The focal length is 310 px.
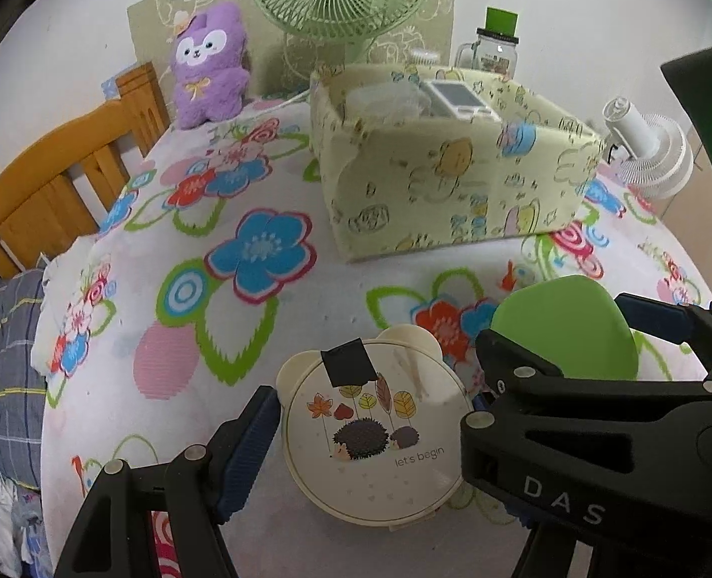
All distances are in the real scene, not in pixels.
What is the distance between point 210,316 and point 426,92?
0.243 m

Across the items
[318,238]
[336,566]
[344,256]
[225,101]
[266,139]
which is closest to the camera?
[336,566]

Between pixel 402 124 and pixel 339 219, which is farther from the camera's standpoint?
pixel 339 219

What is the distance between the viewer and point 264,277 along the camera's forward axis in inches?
8.07

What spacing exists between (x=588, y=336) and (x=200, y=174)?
380 millimetres

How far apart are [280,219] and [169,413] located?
16.7 centimetres

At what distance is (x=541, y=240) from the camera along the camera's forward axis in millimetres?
221

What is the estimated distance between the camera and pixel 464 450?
68 millimetres

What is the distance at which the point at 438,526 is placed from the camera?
11.0 cm

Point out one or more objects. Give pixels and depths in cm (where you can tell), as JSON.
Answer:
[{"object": "green lid", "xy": [568, 329], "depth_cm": 12.3}, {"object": "purple plush toy", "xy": [209, 65]}]

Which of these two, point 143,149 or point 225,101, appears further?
point 143,149

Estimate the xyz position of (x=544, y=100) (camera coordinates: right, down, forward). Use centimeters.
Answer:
(16.0, -16.9, 19.4)

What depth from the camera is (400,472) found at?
0.094 metres

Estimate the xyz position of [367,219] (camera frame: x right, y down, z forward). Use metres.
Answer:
(0.006, -0.040, 0.174)

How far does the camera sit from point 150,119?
41.6cm

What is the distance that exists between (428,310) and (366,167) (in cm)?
9.3

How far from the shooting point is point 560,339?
0.120 m

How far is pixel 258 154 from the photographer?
31.8cm
